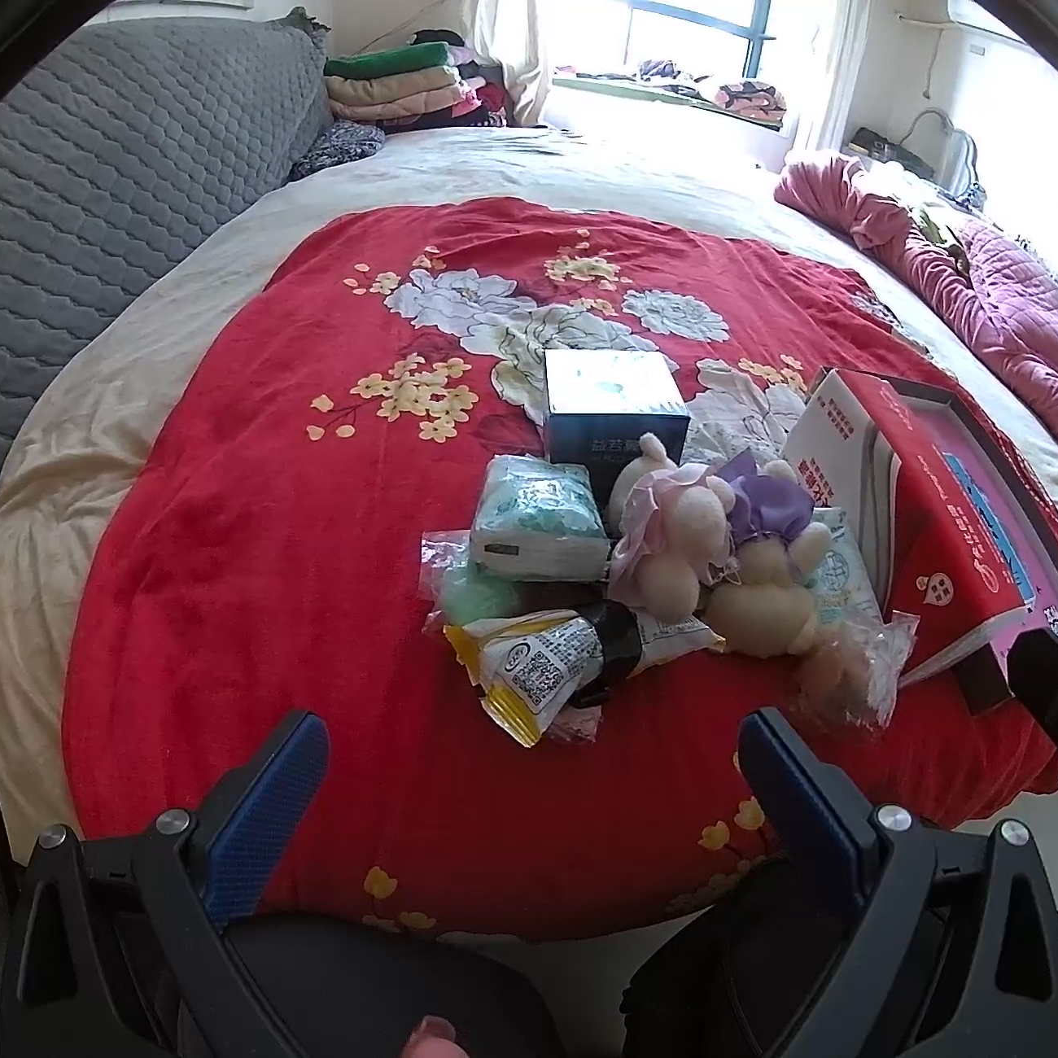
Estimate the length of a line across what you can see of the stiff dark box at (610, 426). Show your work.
Actual span ≈ 7.6 cm
Edge pixels: (543, 427), (688, 426)
Span in the image = √((688 − 543)² + (427 − 426)²) = 145 px
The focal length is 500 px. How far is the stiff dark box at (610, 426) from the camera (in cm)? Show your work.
Depth = focal length × actual span / span in the image = 500 × 7.6 / 145 = 26.2 cm
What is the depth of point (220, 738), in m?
0.188
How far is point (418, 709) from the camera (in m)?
0.211
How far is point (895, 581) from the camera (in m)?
0.215
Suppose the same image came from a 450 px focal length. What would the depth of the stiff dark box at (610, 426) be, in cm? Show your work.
Depth = focal length × actual span / span in the image = 450 × 7.6 / 145 = 23.6 cm
